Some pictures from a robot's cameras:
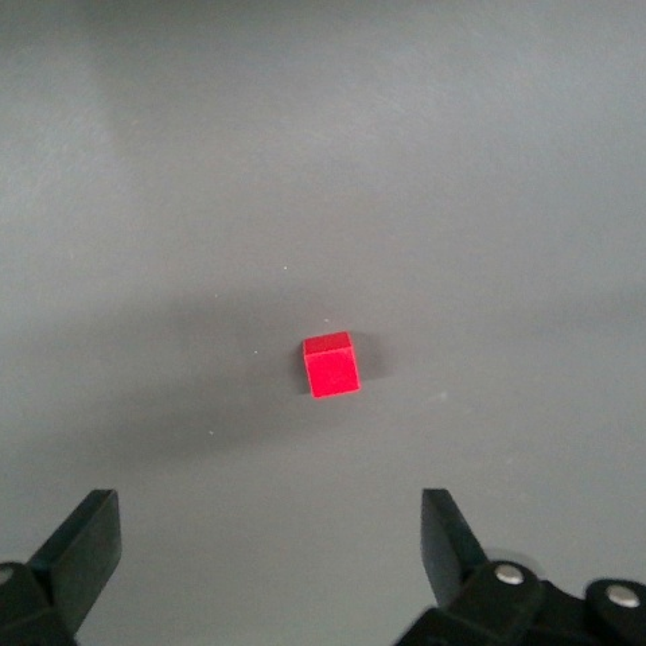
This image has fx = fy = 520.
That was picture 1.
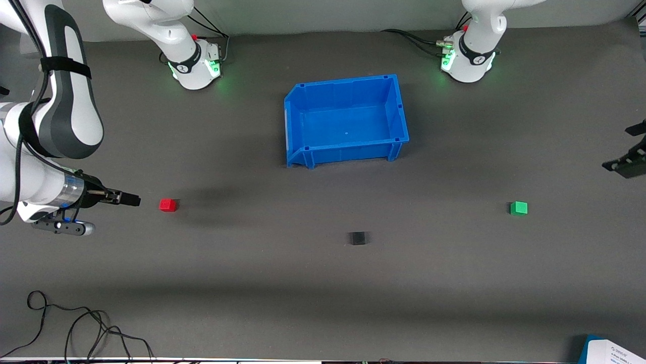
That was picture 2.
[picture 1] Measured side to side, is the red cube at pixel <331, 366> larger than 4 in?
No

